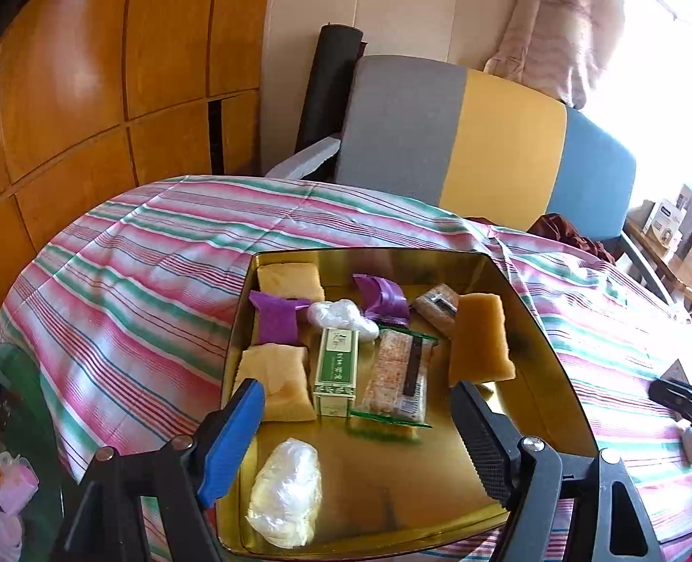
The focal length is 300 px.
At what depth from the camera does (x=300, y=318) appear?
25.9 centimetres

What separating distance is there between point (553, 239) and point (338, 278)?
59.2 cm

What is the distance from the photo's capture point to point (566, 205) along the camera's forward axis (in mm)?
791

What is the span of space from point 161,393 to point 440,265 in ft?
1.075

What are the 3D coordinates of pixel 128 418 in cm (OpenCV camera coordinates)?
(-19.5, 11.7, 18.6)

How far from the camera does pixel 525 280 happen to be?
39.8 centimetres

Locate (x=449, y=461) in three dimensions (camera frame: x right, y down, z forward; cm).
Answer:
(8.2, 14.2, 19.1)

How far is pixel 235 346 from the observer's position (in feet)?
0.707

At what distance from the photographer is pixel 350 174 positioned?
0.995 meters

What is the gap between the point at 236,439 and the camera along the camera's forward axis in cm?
8.4

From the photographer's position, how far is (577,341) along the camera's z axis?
29.8 cm

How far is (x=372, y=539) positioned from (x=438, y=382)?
0.496 feet

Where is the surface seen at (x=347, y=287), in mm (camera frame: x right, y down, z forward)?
(2, 7, 337)

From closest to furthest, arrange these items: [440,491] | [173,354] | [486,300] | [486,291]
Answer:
[440,491]
[486,300]
[173,354]
[486,291]

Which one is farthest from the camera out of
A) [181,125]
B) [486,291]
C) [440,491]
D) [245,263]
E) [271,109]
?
[271,109]

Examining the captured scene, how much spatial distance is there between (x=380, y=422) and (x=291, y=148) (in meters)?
1.347

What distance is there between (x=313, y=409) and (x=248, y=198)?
16.62 inches

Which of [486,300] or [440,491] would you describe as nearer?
[440,491]

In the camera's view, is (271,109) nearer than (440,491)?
No

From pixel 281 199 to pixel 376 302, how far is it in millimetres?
314

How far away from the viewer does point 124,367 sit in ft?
0.742

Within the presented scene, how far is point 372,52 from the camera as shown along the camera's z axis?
91.3 cm

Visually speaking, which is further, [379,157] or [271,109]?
[271,109]
